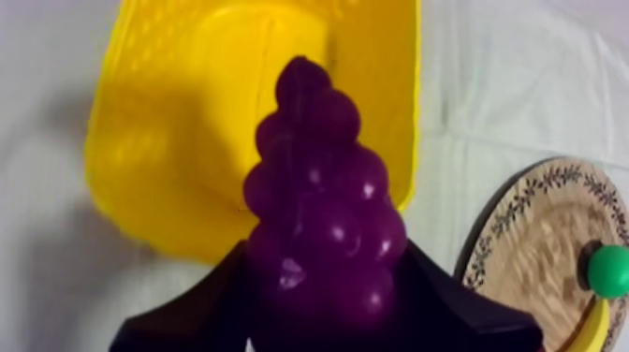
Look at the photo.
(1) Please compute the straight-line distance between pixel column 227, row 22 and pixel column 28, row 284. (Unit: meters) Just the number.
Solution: 0.321
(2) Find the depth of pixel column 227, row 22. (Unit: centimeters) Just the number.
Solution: 30.4
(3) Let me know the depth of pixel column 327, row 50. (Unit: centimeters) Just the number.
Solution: 31.5
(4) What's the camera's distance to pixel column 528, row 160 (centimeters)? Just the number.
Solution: 34.7
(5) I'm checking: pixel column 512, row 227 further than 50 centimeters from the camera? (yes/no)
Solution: no
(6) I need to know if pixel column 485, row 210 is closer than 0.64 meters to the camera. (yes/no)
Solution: yes
